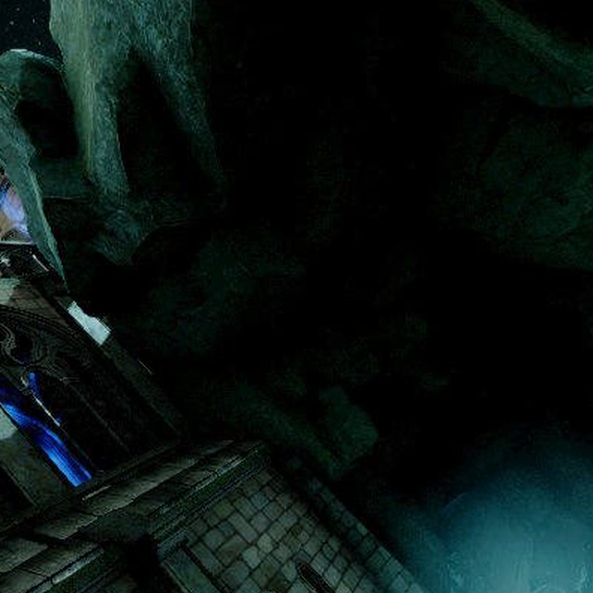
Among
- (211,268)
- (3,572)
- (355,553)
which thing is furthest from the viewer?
(355,553)

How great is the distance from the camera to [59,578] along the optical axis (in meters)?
5.98

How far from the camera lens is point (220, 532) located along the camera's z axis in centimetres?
806

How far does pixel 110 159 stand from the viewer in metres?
7.03

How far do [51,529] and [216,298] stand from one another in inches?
164

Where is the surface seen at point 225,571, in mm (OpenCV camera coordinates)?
(-1123, 4483, 7496)

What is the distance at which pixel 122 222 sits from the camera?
25.0ft

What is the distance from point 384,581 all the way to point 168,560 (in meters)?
4.89

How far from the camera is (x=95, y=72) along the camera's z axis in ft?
21.5

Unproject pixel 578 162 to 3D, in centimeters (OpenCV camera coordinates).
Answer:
(435, -202, 711)

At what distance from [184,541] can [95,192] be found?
5236 millimetres

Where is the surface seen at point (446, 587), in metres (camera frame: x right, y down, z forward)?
(3.64, 7.07, 10.49)

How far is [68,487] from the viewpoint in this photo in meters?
7.93

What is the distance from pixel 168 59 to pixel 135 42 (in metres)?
0.54

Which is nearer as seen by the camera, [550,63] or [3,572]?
[550,63]

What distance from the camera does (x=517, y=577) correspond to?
42.7ft

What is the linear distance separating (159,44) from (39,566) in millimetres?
6473

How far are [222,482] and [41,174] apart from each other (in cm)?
573

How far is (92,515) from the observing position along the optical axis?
24.2ft

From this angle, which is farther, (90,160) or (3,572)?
(90,160)

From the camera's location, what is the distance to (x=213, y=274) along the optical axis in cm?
813

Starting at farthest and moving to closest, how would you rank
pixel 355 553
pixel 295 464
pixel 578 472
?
pixel 578 472, pixel 295 464, pixel 355 553

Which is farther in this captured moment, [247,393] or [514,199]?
[247,393]
